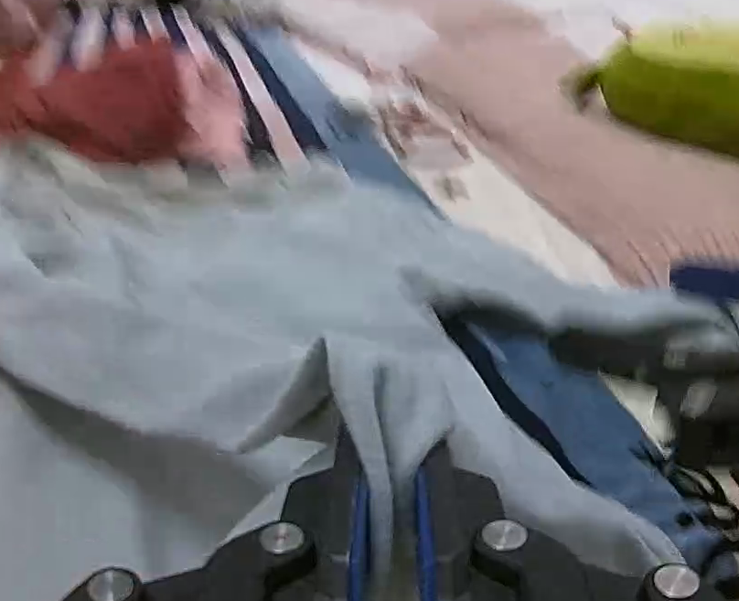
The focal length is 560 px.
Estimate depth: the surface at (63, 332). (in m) approximately 0.245m
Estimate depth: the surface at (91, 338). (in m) approximately 0.248m
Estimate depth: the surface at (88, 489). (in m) approximately 0.197m
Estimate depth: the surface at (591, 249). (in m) approximately 0.506m
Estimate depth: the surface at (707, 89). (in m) approximately 0.499m
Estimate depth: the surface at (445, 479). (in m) approximately 0.100m
